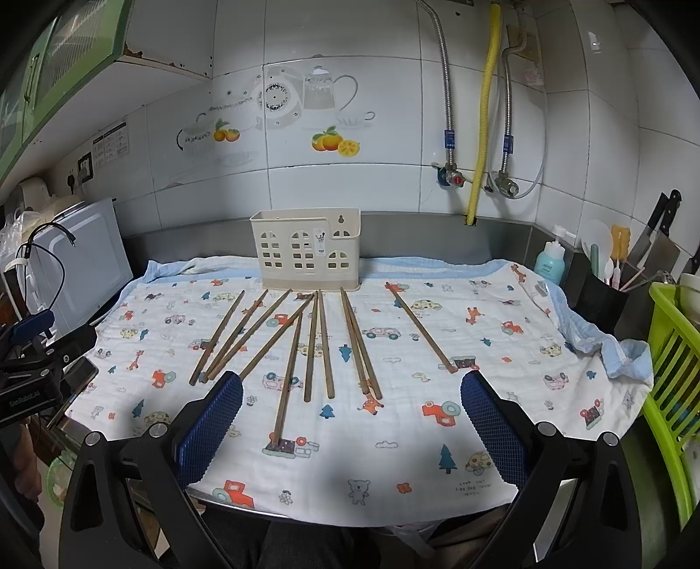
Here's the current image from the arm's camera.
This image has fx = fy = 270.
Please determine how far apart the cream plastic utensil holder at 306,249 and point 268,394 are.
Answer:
It's about 0.257 meters.
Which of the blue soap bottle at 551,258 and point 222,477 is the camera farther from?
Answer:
The farther one is the blue soap bottle at 551,258.
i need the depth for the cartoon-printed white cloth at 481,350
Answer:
Looks like 0.353 meters.
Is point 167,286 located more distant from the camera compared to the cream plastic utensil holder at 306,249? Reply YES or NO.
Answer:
YES
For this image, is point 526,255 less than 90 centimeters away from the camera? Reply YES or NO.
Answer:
YES
